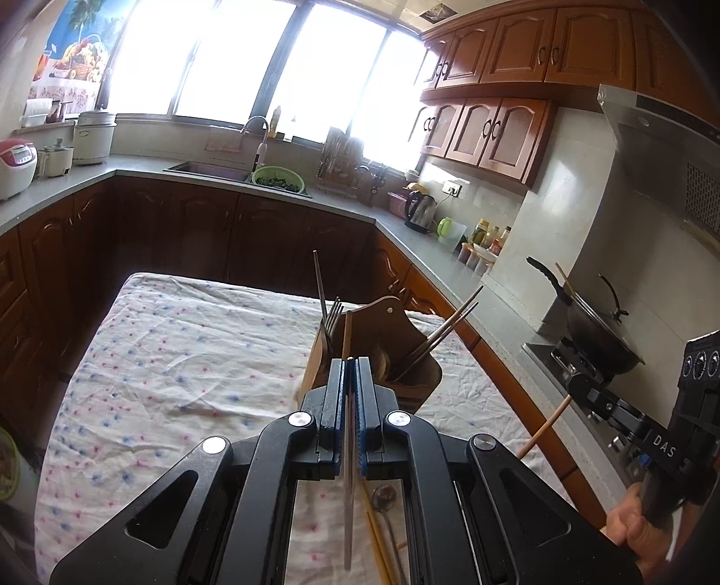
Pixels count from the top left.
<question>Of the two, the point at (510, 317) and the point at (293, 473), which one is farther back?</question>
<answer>the point at (510, 317)</answer>
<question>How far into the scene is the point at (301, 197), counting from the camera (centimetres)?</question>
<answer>132 cm</answer>
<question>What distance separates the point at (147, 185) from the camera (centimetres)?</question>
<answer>102 cm</answer>
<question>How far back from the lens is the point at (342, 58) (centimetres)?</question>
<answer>149 cm</answer>
